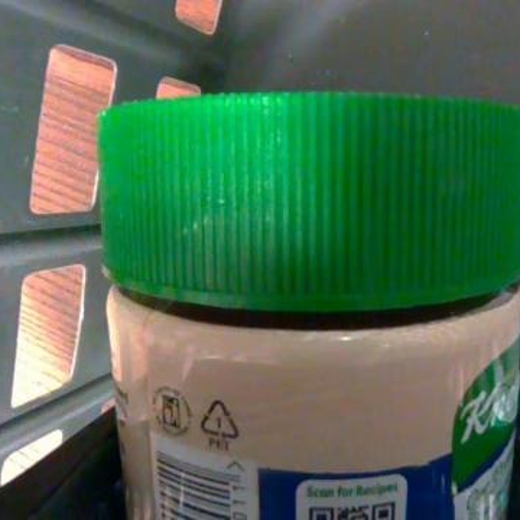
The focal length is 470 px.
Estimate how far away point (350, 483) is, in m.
0.053
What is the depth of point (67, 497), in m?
0.062
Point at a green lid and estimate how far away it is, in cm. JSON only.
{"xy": [311, 202], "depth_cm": 5.1}
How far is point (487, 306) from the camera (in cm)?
6.1
